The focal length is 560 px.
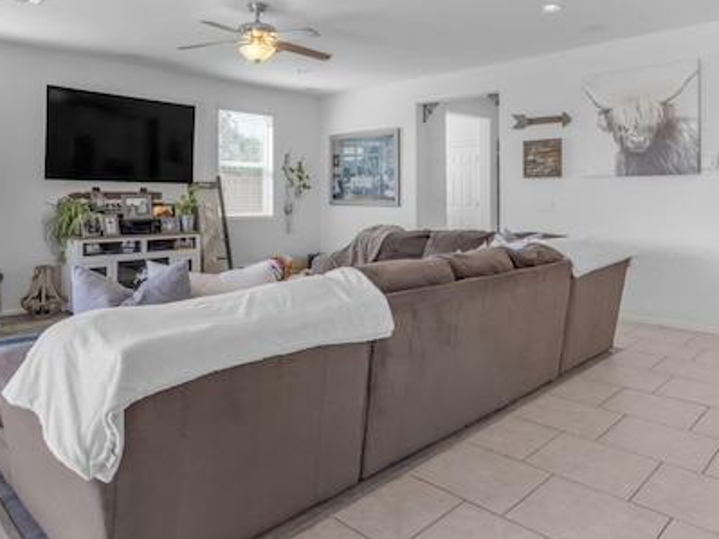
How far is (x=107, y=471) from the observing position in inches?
55.0

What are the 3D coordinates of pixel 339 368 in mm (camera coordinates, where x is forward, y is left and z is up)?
(2074, 77, -355)

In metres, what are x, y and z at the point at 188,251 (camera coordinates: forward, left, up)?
(6.10, 1.89, 0.21)

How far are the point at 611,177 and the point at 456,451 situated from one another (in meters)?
3.74

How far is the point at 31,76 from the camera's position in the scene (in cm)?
516

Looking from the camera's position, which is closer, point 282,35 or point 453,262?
point 453,262

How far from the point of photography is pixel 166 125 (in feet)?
20.3

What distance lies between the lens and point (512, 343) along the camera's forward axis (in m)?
3.10

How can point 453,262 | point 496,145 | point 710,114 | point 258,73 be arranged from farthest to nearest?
point 496,145, point 258,73, point 710,114, point 453,262

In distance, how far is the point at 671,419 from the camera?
124 inches

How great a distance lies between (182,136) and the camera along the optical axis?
250 inches

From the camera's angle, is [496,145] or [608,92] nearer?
[608,92]

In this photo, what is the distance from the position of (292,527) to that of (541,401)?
183 centimetres

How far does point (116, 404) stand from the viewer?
4.50 feet

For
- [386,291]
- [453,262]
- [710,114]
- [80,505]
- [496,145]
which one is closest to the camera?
[80,505]

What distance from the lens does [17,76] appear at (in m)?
5.07

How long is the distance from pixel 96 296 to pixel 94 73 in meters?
4.61

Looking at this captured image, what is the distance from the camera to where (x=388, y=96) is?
23.6 feet

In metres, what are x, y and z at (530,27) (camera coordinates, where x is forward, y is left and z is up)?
(4.82, -1.45, 2.07)

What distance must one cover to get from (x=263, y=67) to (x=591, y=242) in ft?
13.2

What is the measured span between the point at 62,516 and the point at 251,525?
0.58 metres

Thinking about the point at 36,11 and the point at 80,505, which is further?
the point at 36,11

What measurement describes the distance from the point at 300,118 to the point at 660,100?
14.6 feet
